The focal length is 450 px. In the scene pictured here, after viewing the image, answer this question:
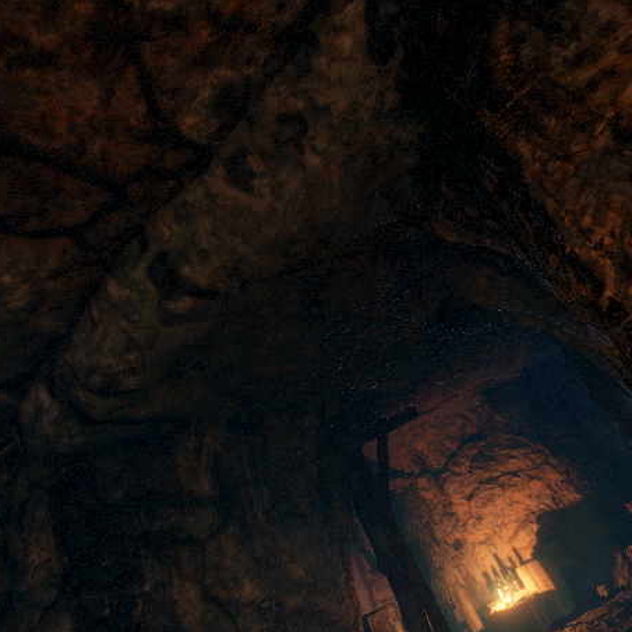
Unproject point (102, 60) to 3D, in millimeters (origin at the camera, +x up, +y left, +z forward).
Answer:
(1660, 1386, 2890)

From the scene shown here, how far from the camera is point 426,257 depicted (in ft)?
16.2

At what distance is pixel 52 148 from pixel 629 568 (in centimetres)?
1157

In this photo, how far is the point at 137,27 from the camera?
2.81 meters

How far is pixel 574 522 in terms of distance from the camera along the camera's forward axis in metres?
9.82

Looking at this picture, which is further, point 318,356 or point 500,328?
point 500,328

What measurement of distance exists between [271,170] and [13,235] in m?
2.17

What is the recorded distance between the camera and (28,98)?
2933mm

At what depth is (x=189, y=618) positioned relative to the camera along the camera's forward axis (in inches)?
195

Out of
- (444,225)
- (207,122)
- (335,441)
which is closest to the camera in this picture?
(207,122)

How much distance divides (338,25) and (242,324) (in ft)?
9.02

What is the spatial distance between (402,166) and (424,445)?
9226 mm

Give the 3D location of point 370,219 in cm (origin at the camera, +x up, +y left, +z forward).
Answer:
(84, -47, 387)

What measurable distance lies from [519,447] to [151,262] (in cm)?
981

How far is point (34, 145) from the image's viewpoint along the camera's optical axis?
10.5 ft

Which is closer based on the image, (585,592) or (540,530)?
(585,592)

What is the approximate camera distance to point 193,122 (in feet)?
11.1

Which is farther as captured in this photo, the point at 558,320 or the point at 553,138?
the point at 558,320

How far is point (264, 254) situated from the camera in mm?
3943

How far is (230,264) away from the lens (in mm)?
3958

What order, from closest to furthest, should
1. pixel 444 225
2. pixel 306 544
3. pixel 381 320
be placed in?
pixel 444 225 → pixel 381 320 → pixel 306 544

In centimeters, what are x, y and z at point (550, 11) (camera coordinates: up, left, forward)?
(146, -113, 212)

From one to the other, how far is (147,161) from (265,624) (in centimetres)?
545
